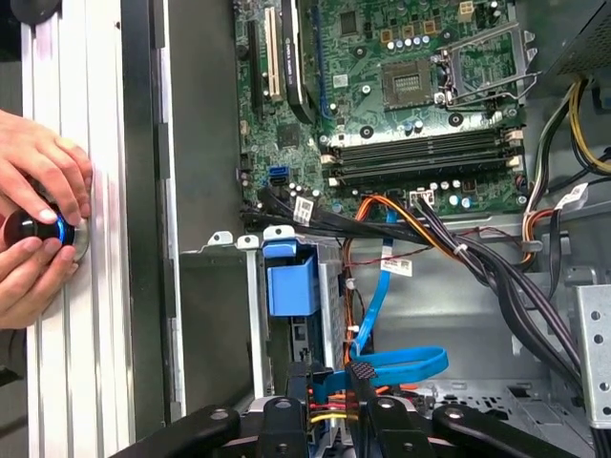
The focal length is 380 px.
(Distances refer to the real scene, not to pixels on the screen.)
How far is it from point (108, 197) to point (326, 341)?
1.087 feet

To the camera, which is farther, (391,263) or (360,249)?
(360,249)

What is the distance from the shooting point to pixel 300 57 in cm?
28.3

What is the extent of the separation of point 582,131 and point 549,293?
0.513 feet

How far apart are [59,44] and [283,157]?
1.085 ft

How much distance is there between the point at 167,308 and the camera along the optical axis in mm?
204

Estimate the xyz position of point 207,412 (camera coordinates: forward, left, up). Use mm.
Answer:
(105, 27, -50)

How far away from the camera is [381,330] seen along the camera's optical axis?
34.2cm

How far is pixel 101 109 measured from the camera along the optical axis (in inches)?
16.95

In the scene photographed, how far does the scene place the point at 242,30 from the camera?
14.63 inches

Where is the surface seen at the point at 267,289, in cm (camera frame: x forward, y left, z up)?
(20.5, 1.9, -3.0)

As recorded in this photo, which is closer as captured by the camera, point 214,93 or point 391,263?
point 391,263

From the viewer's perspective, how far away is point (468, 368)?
0.323 meters

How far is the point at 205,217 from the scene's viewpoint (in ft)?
0.860

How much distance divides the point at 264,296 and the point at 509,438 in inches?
5.47

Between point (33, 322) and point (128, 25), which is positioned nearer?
point (128, 25)

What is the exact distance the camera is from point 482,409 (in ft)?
0.929
